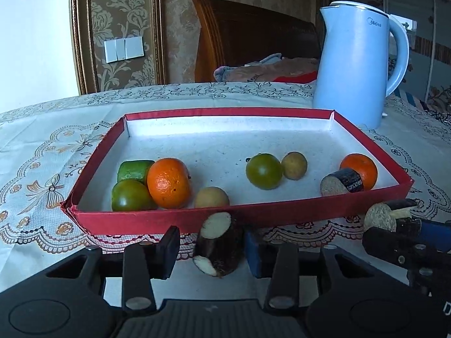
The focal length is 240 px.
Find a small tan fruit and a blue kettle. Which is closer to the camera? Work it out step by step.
Small tan fruit: at (212, 197), depth ≈ 18.7 cm
Blue kettle: at (357, 67), depth ≈ 34.0 cm
Compare the depths: 18.7 < 34.0
Answer: small tan fruit
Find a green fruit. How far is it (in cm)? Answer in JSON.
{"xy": [130, 196], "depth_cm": 18.3}
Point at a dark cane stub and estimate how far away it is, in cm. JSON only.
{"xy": [218, 243], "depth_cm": 13.1}
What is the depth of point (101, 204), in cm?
20.8
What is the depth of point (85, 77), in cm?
76.6
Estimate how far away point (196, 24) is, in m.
1.113
